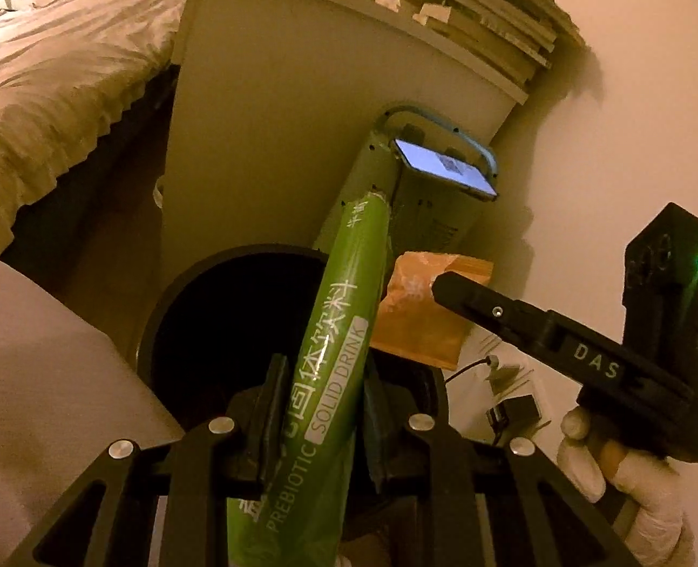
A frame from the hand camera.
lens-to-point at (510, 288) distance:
53.3 cm
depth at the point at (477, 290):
15.9 cm
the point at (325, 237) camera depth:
55.1 cm
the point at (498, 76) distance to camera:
44.7 cm
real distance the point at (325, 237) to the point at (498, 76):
42.0 cm
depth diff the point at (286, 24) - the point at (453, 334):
17.7 cm
